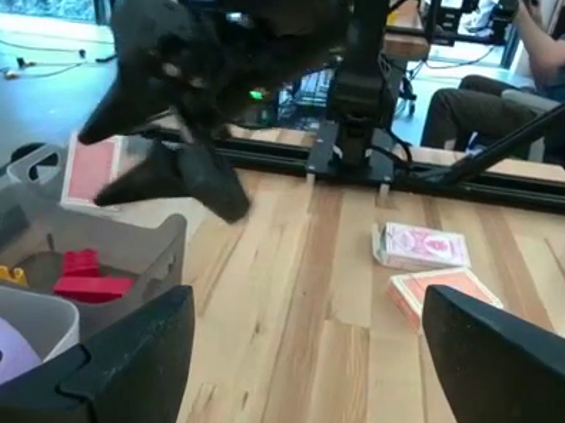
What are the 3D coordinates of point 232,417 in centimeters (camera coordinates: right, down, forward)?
(-3.8, 15.5, 34.0)

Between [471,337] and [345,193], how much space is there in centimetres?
58.5

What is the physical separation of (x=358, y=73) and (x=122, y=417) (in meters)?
0.590

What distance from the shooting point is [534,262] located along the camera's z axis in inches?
21.51

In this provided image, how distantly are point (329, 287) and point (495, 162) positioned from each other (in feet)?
1.046

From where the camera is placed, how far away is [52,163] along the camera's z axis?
55.7 cm

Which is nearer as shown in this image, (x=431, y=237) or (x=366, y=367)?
(x=366, y=367)

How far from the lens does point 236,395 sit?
0.358 m

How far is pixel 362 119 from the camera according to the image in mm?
647

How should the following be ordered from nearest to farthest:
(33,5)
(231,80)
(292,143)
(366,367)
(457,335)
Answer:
(457,335) → (231,80) → (366,367) → (292,143) → (33,5)

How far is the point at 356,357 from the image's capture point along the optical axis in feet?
1.317

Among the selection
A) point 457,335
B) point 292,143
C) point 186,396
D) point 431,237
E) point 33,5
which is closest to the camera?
point 457,335

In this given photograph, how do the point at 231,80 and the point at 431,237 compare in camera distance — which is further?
the point at 431,237

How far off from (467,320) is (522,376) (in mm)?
17

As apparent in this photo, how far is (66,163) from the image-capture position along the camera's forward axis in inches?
22.16

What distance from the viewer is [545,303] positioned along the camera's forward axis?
0.482 m

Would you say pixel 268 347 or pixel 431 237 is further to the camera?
pixel 431 237

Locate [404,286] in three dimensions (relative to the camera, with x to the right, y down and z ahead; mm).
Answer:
(121, 75, 462)

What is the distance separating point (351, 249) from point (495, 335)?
0.468 m

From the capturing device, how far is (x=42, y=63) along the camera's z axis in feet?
13.840

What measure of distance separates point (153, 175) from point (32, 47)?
5029 mm

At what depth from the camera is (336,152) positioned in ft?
2.292

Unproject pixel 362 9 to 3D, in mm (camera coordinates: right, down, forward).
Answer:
(96, -242, 563)
